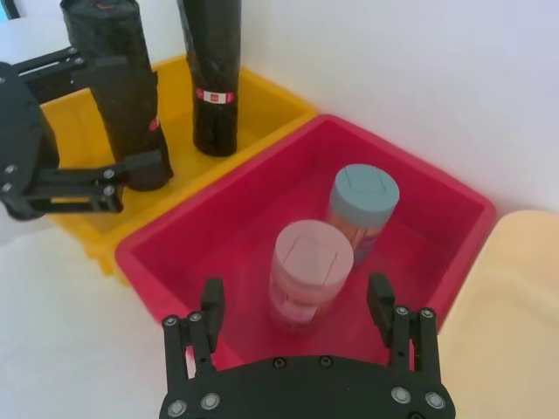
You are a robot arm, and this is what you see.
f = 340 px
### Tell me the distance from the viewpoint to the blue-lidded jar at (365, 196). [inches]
Looks like 9.7 in.

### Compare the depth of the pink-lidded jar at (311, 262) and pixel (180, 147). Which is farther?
Pixel (180, 147) is farther.

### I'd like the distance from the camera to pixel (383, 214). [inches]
It's 9.5 in away.

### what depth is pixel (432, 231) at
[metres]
0.317 m from the camera.

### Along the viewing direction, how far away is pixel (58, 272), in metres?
The camera is 0.271 m from pixel (58, 272).

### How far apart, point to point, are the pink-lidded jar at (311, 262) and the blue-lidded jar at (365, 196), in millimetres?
About 72 mm apart.

